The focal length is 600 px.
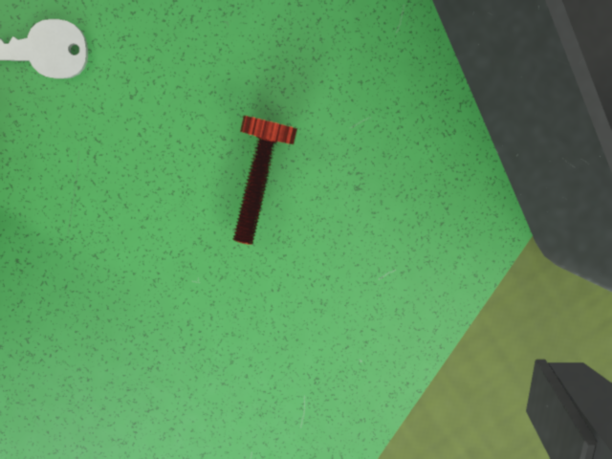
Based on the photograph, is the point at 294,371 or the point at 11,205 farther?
the point at 294,371

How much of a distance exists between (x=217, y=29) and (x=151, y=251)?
83 mm

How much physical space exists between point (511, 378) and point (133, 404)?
151 millimetres

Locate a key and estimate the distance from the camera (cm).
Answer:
[50,49], 20.2 cm

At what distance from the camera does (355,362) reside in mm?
237

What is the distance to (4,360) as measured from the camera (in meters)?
0.22

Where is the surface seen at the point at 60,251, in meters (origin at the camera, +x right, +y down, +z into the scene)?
(-0.089, 0.008, 0.218)

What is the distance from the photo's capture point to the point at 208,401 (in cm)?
23.4

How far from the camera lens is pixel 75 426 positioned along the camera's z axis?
0.756 feet

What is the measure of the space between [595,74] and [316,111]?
0.10 m

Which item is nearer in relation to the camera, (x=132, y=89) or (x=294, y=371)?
(x=132, y=89)

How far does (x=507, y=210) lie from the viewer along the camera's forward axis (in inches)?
9.11

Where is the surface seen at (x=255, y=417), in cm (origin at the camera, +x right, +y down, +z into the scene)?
(-2.0, 7.4, 23.7)

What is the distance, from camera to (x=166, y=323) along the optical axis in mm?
226

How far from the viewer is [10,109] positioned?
20.7cm

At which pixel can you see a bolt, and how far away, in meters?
(258, 172), 0.208 meters

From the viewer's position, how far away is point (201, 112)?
214mm

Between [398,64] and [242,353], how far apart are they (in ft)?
0.40
